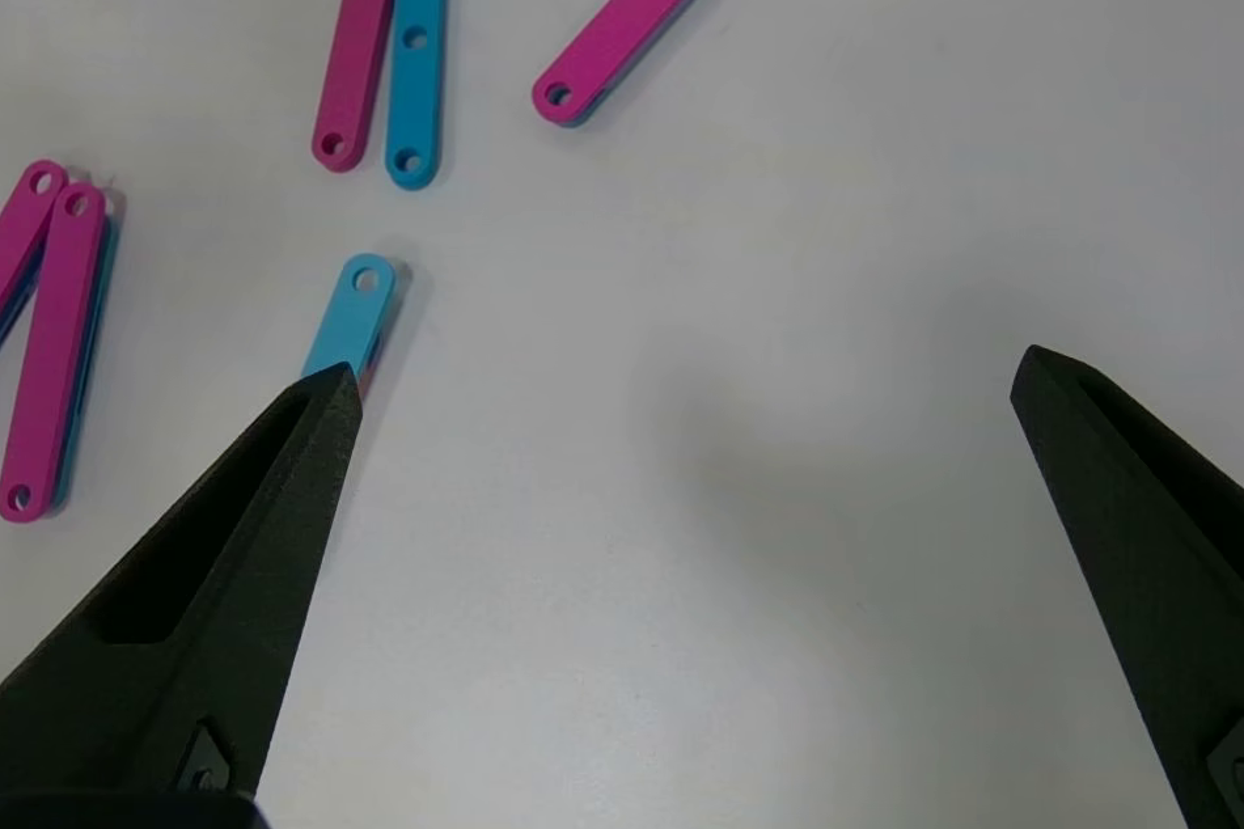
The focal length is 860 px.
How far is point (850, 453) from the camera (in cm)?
27.3
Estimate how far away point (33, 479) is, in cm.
30.3
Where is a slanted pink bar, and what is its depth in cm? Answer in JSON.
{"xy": [76, 214], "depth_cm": 32.7}
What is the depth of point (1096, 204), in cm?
27.9
